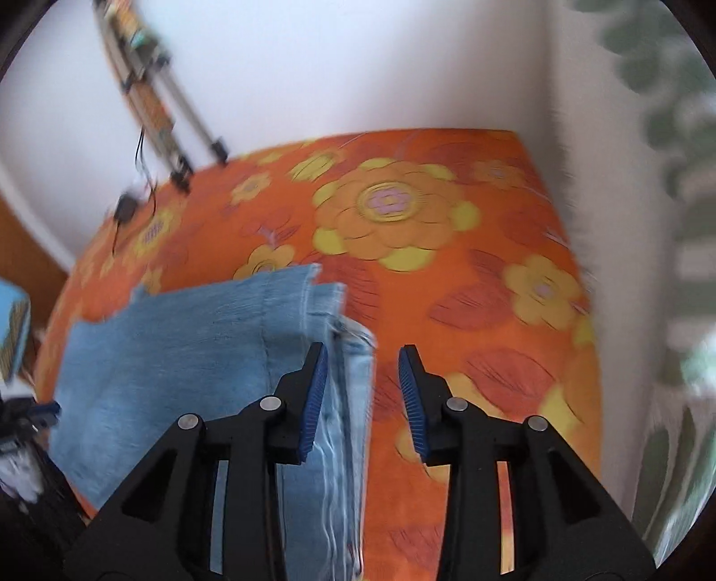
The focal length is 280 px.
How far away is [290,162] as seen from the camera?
1.171 feet

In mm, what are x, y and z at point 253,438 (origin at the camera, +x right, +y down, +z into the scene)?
(-28, 41, 63)

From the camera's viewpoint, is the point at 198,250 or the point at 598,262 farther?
the point at 198,250

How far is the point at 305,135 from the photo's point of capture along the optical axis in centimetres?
38.6

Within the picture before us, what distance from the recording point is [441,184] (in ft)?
0.862

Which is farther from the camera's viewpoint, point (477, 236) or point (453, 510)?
point (477, 236)

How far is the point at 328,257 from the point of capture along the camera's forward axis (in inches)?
9.28

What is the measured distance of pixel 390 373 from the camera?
17.1 cm

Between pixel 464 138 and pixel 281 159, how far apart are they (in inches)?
10.05

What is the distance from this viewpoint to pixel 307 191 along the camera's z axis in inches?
11.78

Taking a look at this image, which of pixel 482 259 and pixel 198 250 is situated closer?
pixel 482 259

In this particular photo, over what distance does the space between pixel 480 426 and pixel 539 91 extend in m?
0.401

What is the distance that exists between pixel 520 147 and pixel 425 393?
34.0 cm

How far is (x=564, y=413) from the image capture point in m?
0.129

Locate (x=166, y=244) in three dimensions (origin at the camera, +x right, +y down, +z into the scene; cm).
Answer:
(-27.0, -5.5, 32.1)

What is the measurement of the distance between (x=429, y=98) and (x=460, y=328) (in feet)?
1.001

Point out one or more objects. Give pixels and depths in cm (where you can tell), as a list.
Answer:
- blue lamp [14,331]
- bedspread [448,291]: 19.6 cm
- jeans [179,358]

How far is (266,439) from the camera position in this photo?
6.5cm
